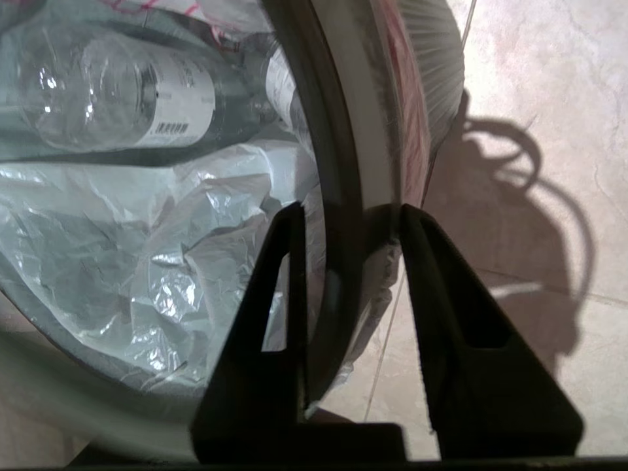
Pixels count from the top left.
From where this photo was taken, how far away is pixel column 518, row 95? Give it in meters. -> roughly 0.368 m
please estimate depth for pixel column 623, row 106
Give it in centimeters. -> roughly 35.1 cm
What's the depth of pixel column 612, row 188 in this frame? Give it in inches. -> roughly 14.9 in
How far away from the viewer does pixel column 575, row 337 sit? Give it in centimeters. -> roughly 44.5 cm
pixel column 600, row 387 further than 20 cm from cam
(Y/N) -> Y
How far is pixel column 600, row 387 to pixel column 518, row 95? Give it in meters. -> roughly 0.339 m
